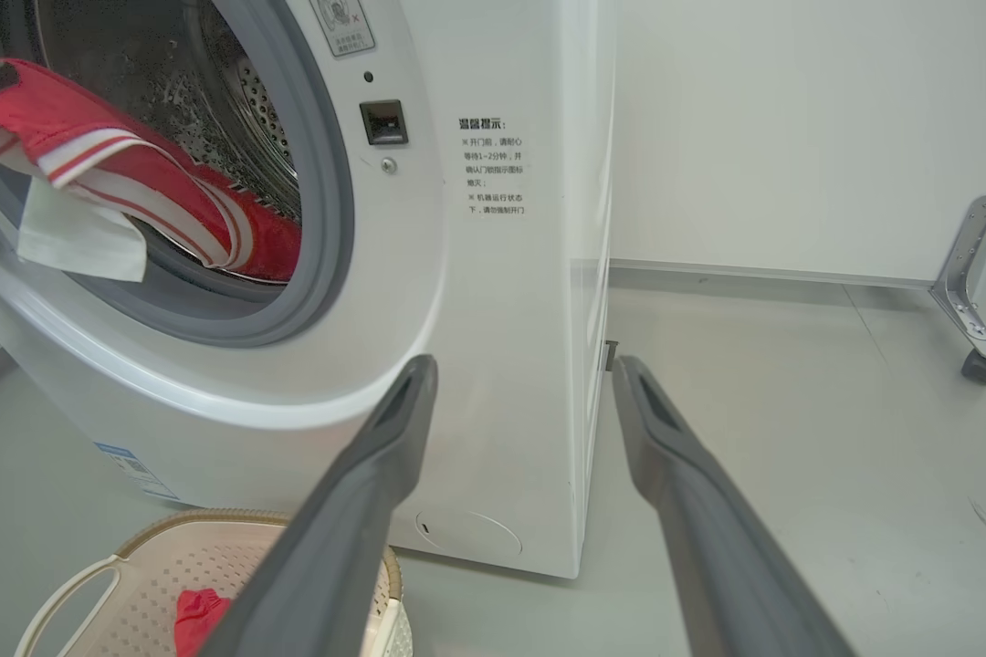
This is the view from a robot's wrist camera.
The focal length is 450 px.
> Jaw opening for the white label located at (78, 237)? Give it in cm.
4.2 cm
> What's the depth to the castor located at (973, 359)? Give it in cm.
64.2 cm
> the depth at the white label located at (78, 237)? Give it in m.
0.254 m
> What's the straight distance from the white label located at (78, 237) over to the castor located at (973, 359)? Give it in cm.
103.6 cm
